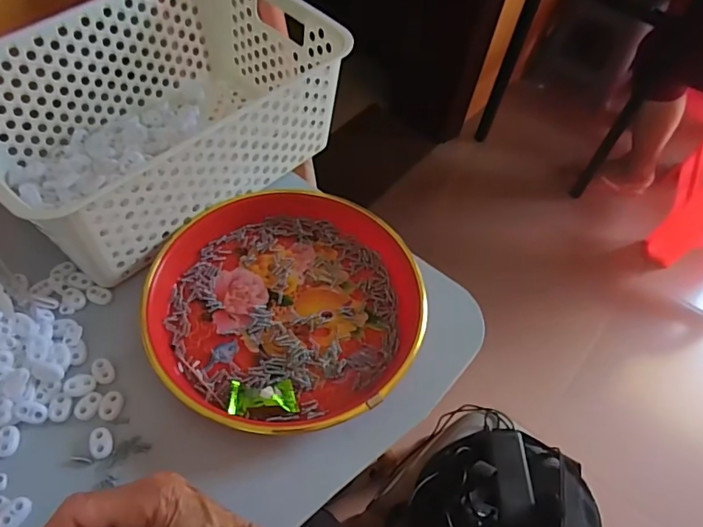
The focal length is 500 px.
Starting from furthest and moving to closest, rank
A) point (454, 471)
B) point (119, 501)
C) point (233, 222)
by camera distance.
point (454, 471) → point (233, 222) → point (119, 501)

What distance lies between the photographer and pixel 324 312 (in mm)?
416

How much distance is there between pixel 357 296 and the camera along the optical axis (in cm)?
42.7

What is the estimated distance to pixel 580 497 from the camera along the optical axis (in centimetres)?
70.8

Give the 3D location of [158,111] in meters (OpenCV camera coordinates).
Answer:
(-0.204, -0.158, 0.536)

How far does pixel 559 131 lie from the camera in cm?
172.9

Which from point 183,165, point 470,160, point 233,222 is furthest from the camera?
point 470,160

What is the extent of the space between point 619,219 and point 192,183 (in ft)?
5.430

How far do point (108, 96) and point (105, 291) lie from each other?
0.218 metres

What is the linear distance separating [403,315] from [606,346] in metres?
1.315

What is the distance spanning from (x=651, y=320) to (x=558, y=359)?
305mm

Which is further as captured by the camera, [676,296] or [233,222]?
[676,296]

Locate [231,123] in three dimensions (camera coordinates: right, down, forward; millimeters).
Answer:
(-93, -106, 394)

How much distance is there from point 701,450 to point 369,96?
58.66 inches

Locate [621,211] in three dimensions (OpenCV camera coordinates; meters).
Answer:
(0.883, -0.162, 1.717)

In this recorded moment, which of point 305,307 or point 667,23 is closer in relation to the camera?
point 305,307

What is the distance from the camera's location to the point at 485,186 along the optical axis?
1.851m

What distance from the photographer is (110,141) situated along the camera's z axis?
48.7 cm

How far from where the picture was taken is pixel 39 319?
0.382 meters

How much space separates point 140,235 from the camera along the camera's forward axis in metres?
0.399

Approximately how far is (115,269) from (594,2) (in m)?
2.094

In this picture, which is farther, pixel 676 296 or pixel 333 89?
pixel 676 296

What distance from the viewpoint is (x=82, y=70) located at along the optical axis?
1.576 ft
